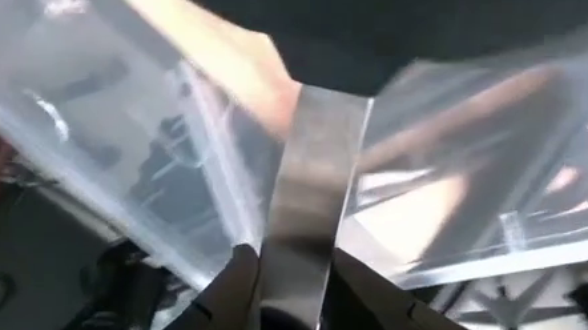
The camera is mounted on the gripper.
- distance camera the spatula seen at [306, 202]
Roughly is fine.
- 107 millimetres.
- Guess how far the point at [523, 19] is from the lens. Roughly is fine.
- 84 millimetres.
- Which one is closer to the lens, the point at [358, 63] or the point at [241, 316], in this image?
- The point at [241, 316].
- what depth is the point at [519, 3] at
Roughly is fine.
- 82 millimetres.
- Between the point at [358, 63] and the spatula seen at [306, 202], what's the distance? Roughly is fine.
- 35 millimetres.
- From the camera, how far is the point at [327, 68]? Roughly is fine.
- 101 millimetres.
